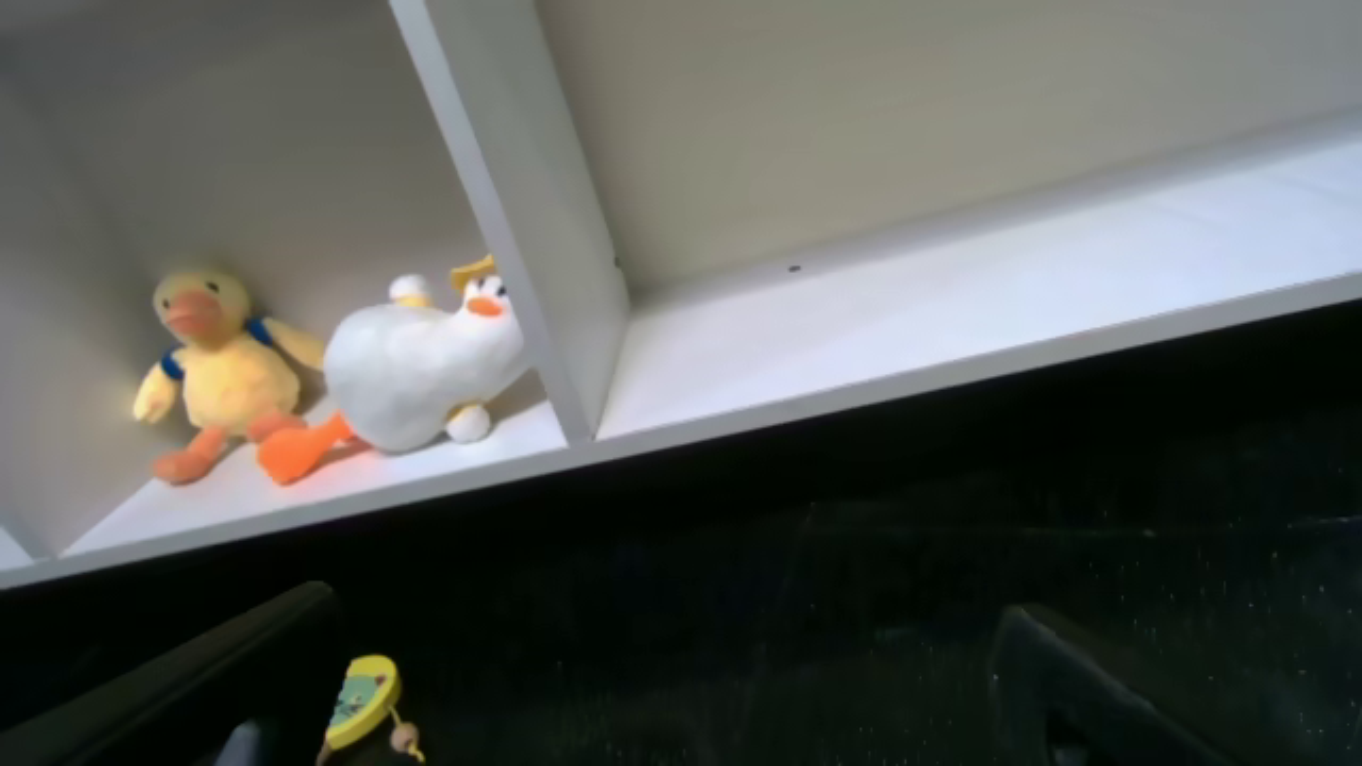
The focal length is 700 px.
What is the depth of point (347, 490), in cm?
34.5
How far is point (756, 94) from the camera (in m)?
0.436
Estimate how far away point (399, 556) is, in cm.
44.1
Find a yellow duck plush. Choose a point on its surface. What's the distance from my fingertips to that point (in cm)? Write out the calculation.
Where the fingertips would meet: pixel (679, 603), depth: about 9.9 cm
Yellow duck plush: pixel (235, 373), depth: about 42.7 cm
Ahead = object depth - fingertip depth = 42.7 - 9.9 = 32.8 cm
Right of the fingertips: about -27.3 cm
Down from the fingertips: about -4.0 cm
Total distance = sqrt(ahead^2 + right^2 + down^2) = sqrt(32.8^2 + (-27.3)^2 + (-4.0)^2) = 42.9 cm
